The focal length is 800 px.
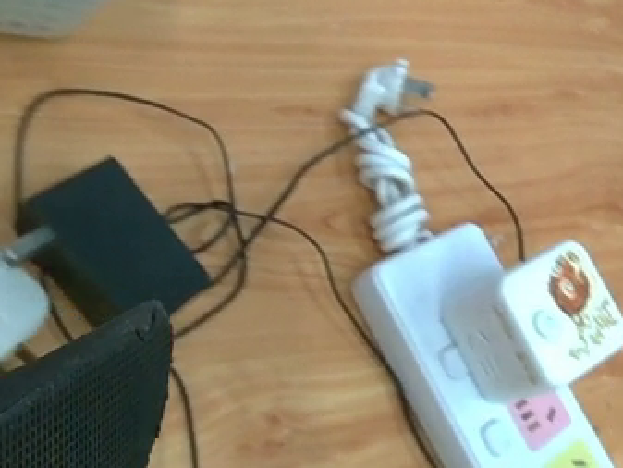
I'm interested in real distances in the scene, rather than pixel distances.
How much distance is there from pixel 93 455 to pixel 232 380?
0.871 ft

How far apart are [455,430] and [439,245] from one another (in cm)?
9.5

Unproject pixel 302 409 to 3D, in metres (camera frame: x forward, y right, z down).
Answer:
(0.386, -0.003, 0.083)

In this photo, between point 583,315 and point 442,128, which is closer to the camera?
point 583,315

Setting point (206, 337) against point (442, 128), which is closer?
point (206, 337)

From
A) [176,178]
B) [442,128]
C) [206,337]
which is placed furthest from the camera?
[442,128]

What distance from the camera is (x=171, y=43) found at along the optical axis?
0.435 metres

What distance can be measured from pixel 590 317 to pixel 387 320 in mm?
100

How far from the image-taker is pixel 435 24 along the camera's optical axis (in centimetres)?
52.3

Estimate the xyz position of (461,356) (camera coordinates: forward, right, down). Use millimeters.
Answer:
(390, 74, 60)

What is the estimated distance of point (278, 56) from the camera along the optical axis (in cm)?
46.0

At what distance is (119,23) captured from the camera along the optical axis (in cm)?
42.8

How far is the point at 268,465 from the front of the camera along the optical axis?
37.1 centimetres

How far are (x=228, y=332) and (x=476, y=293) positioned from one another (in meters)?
0.118

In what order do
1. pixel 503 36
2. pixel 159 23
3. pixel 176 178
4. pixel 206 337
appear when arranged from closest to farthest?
pixel 206 337, pixel 176 178, pixel 159 23, pixel 503 36

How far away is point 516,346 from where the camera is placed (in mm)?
349

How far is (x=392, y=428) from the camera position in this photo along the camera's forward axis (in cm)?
40.2

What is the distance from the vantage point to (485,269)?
422 mm

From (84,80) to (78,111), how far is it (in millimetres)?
18

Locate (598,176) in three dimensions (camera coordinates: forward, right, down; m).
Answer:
(0.532, 0.198, -0.039)

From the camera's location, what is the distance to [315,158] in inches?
17.48

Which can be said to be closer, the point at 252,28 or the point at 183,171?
the point at 183,171

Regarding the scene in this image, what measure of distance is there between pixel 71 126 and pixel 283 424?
6.84 inches
